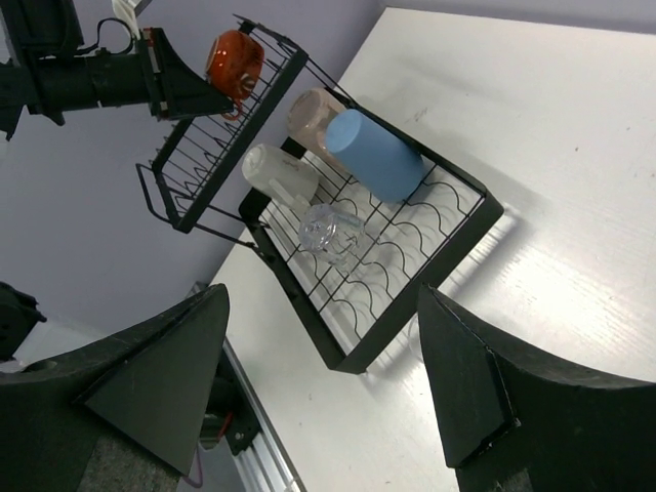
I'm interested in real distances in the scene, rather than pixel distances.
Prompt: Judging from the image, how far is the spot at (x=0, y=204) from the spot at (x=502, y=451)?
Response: 826 mm.

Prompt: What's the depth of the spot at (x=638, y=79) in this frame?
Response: 434 mm.

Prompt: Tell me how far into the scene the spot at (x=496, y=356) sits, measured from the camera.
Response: 83 mm.

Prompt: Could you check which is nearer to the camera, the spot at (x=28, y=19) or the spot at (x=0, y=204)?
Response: The spot at (x=28, y=19).

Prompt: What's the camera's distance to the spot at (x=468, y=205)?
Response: 511 mm.

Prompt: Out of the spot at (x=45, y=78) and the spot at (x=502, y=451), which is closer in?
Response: The spot at (x=502, y=451).

